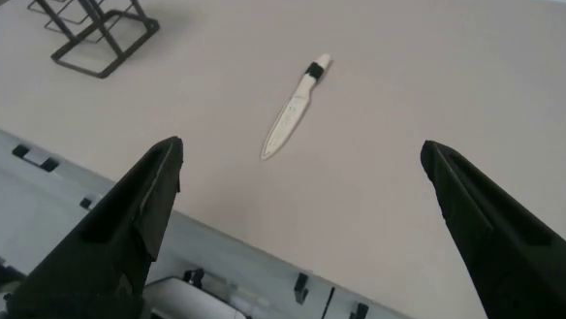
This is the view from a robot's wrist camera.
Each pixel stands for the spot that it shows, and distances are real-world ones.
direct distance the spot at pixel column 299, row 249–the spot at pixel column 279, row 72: 24 cm
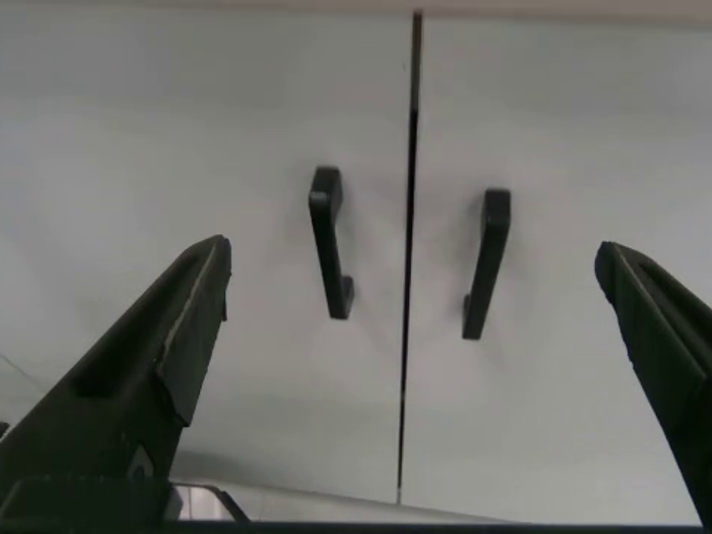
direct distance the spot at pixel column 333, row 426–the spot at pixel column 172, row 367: 38 cm
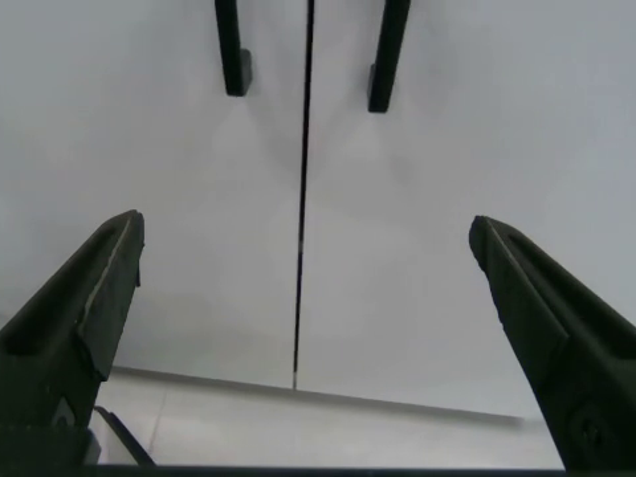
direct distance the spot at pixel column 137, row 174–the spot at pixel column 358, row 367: 31 cm
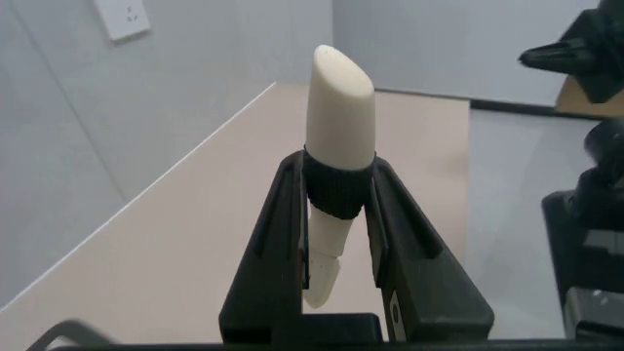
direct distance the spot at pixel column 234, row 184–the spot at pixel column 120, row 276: 23 cm
